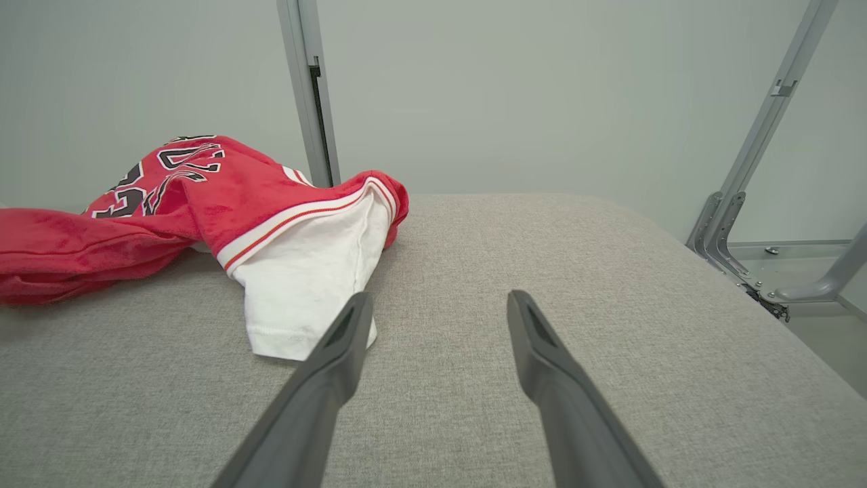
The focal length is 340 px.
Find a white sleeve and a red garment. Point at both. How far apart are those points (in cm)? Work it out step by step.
White sleeve: at (302, 275), depth ≈ 21.9 cm
Red garment: at (206, 192), depth ≈ 25.7 cm
Difference across the image ≈ 10.8 cm
Depth difference = 25.7 - 21.9 = 3.8 cm
Straight-line distance = √(difference across the image² + depth difference²) = √(10.8² + 3.8²) = 11.4 cm
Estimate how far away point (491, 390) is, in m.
0.191
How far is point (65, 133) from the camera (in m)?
0.660
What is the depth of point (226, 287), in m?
0.253
